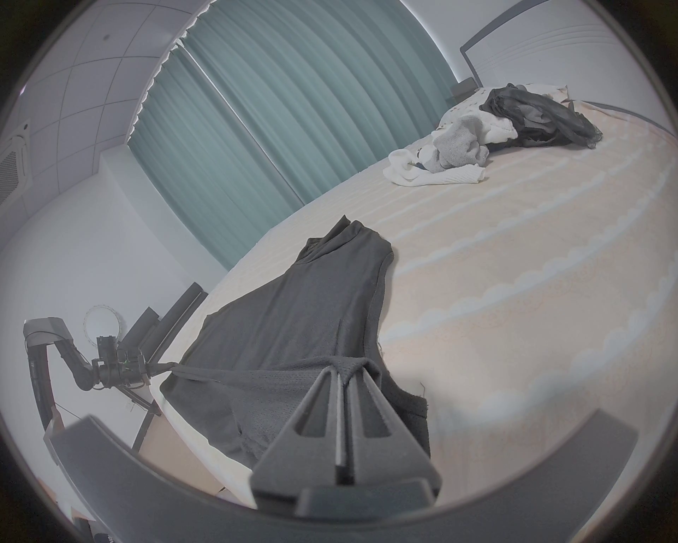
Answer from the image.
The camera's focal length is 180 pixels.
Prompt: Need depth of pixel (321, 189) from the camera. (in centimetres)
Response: Somewhere near 162.1 cm.

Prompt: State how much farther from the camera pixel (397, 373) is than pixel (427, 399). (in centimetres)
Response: 2.7 cm farther.

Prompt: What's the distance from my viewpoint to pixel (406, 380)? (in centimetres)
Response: Close to 11.3 cm.

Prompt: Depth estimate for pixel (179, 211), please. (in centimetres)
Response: Around 188.2 cm.

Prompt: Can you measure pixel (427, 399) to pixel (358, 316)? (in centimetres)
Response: Around 8.9 cm, point to point.

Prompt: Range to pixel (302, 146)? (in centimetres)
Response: Roughly 138.9 cm from the viewpoint.

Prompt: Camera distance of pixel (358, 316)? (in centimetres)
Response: It's about 16.4 cm away.

